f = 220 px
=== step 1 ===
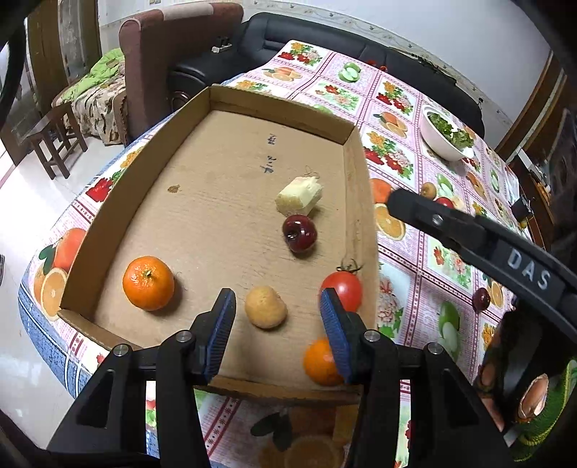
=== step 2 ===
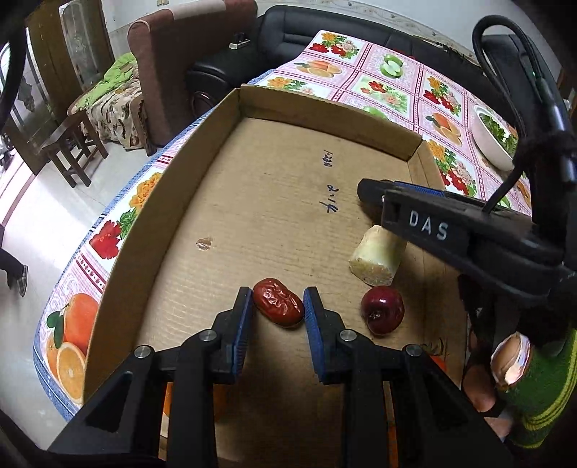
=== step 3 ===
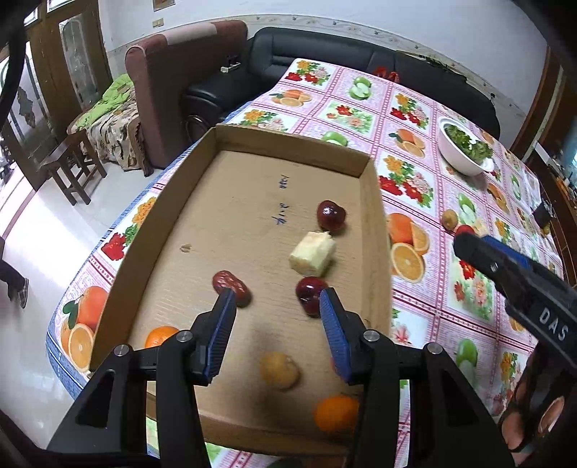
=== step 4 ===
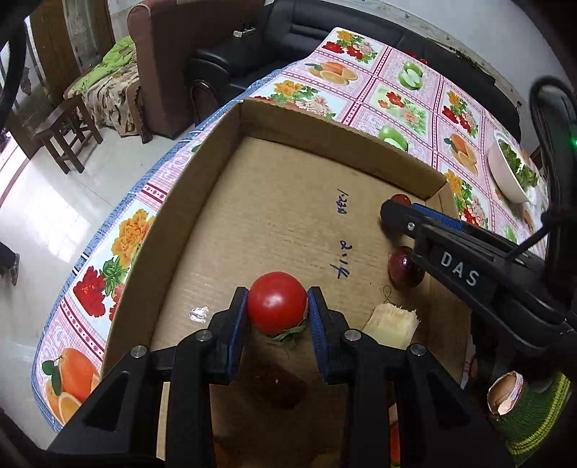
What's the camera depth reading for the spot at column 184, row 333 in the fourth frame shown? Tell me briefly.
Close to 4.5 inches.

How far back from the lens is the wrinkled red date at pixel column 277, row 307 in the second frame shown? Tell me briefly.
Depth: 4.4 inches.

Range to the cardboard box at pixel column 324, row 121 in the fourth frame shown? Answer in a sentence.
I'd say 6.2 inches.

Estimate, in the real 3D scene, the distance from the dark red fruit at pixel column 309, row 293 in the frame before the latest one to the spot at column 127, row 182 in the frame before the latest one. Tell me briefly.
About 66.7 inches.

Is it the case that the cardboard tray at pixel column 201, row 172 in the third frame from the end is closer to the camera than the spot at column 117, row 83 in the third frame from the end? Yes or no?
yes

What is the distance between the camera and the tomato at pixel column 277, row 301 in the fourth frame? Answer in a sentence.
It's about 4.0 inches away.

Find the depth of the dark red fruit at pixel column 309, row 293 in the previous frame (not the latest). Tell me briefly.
Looks like 6.3 inches.

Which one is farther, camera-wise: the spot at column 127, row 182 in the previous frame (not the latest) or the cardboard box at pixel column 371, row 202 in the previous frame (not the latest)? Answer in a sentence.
The spot at column 127, row 182 in the previous frame (not the latest) is the farther one.

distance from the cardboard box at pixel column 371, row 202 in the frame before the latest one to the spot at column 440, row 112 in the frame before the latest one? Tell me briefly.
Looks like 16.5 inches.

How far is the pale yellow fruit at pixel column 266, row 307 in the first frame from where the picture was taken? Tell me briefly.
Depth: 5.2 inches.

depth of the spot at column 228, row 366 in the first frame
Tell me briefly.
Looks like 5.0 inches.

